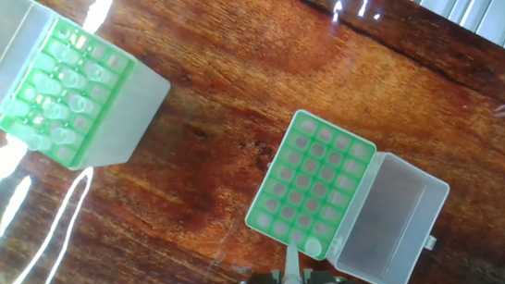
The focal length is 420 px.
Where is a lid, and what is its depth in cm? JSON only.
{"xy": [381, 240], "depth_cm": 49.0}
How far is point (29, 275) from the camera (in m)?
0.53
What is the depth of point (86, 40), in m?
0.40
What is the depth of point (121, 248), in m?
0.53
